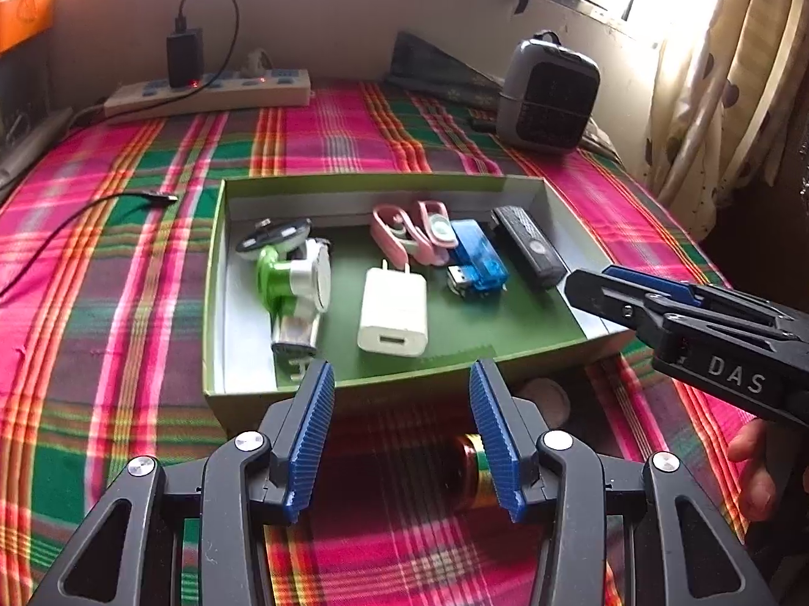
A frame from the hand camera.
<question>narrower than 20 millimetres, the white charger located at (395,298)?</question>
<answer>no</answer>
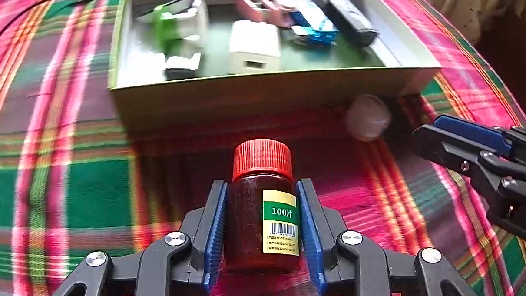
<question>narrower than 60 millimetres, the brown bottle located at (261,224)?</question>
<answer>yes</answer>
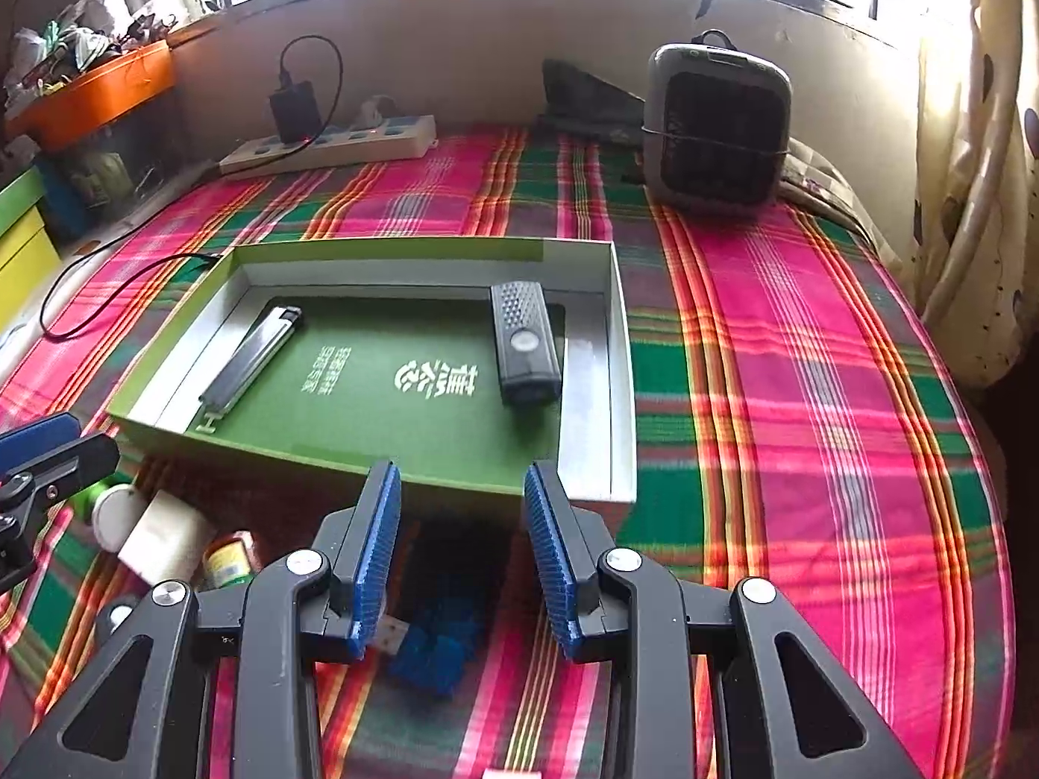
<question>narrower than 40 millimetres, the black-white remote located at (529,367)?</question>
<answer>yes</answer>
